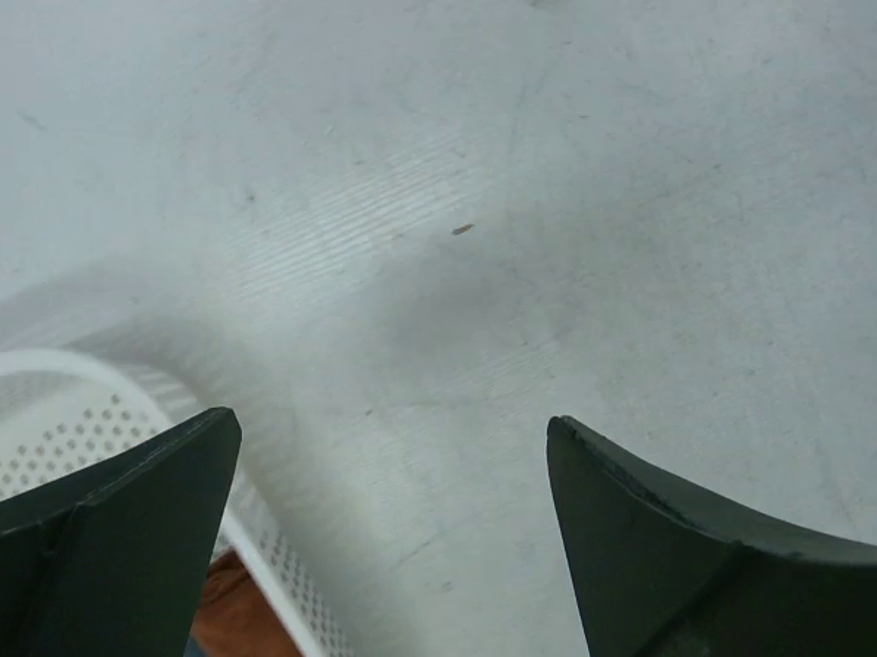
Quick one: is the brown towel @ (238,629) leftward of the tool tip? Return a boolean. true
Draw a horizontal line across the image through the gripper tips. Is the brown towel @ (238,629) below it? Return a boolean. true
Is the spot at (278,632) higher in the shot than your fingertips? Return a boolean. false
